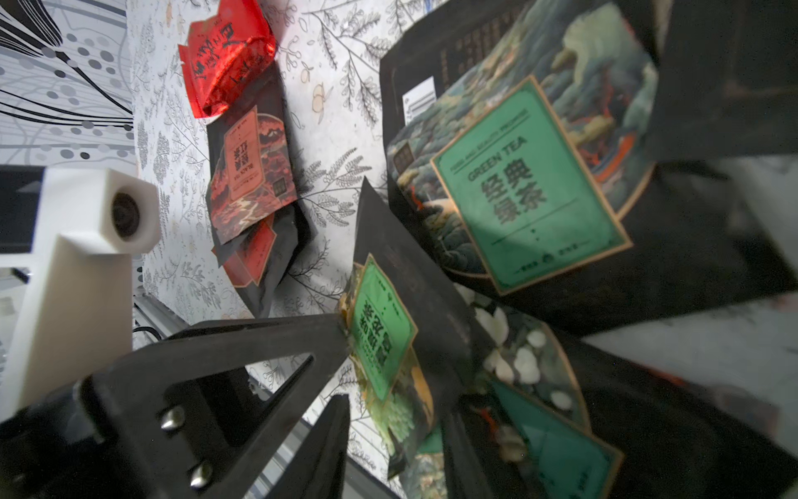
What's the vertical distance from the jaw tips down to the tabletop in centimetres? around 3.0 cm
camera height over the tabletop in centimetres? around 10.2 cm
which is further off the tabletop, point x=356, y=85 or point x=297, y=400 point x=297, y=400
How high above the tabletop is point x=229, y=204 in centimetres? around 2.1 cm
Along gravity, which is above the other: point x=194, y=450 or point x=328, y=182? point x=194, y=450
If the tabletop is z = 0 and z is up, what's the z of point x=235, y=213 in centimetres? around 2.0 cm
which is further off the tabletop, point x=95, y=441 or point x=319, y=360 point x=95, y=441
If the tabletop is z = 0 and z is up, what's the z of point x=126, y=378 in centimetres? around 8.7 cm
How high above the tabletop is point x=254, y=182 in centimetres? around 1.6 cm
